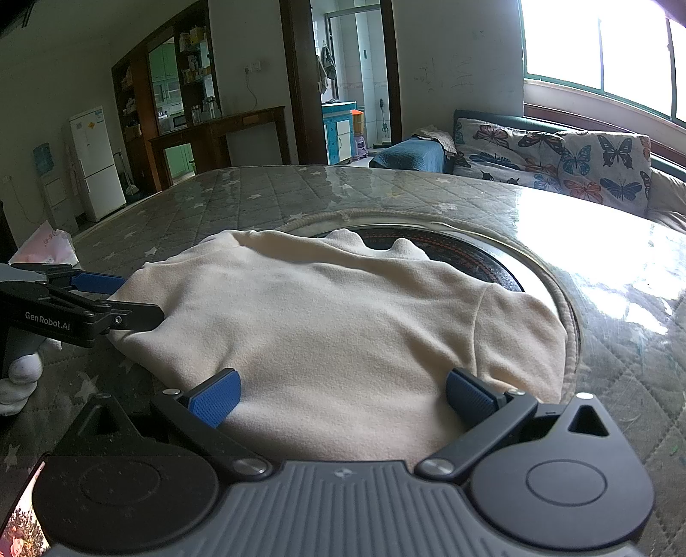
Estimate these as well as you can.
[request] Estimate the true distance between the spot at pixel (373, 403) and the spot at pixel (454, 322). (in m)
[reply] About 0.07 m.
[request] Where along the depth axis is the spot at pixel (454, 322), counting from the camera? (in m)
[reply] It's about 0.18 m away.
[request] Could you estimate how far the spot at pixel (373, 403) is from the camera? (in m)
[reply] Roughly 0.14 m from the viewpoint.
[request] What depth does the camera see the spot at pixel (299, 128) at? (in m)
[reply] It's about 2.22 m away.
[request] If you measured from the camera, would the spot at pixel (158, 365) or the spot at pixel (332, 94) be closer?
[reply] It's the spot at pixel (158, 365).
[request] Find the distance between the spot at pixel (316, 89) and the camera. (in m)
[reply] About 2.16 m from the camera.
